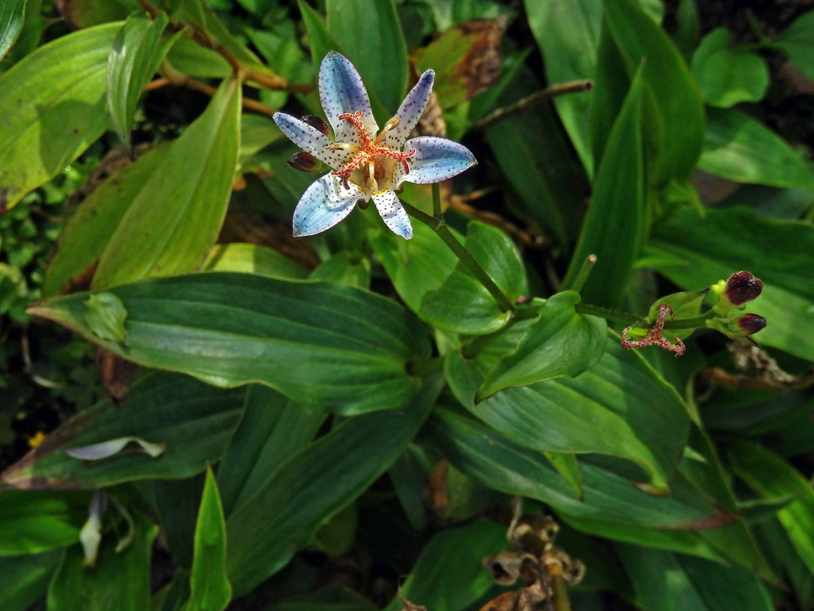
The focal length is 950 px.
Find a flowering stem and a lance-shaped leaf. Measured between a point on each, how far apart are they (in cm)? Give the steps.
Flowering stem: pixel (460, 253), depth ≈ 18.1 cm
Lance-shaped leaf: pixel (267, 337), depth ≈ 22.1 cm
Difference in the image plane ≈ 4.6 cm
Depth difference = 22.1 - 18.1 = 4.0 cm
Distance = √(difference in the image plane² + depth difference²) = √(4.6² + 4.0²) = 6.1 cm
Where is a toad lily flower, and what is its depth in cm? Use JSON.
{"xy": [367, 152], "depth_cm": 18.0}
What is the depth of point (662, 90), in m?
0.26
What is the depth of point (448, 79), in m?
0.28
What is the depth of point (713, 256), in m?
0.26
